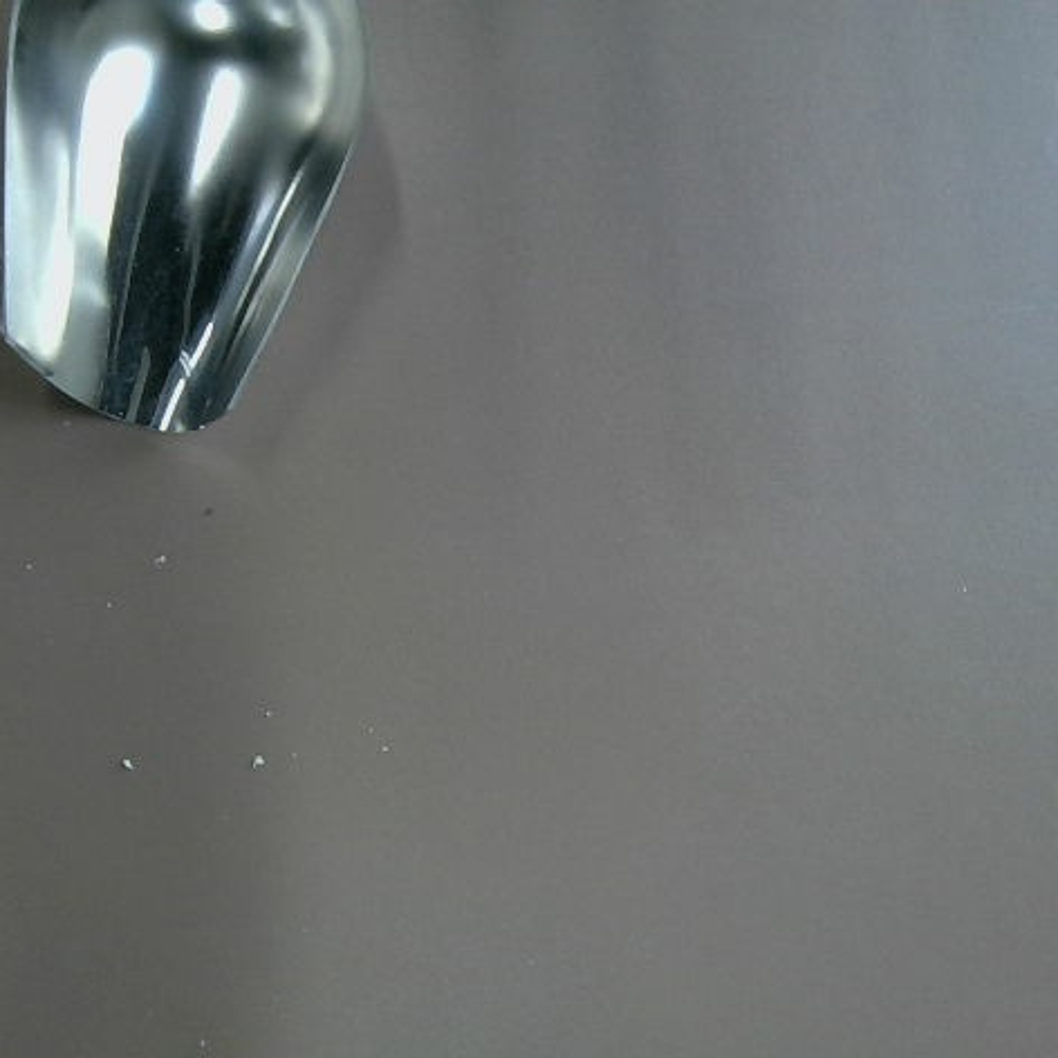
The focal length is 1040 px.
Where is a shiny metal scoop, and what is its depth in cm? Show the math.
Location: (171, 202)
Edges: (3, 216), (323, 216)
Size in the image = 323 − 3 = 320 px
Real size ≈ 8.8 cm
Distance = focal length × real size / size in the image = 1040 × 8.8 / 320 = 28.6 cm
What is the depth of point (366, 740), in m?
0.316
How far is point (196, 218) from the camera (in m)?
0.291
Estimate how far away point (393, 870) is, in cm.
31.7
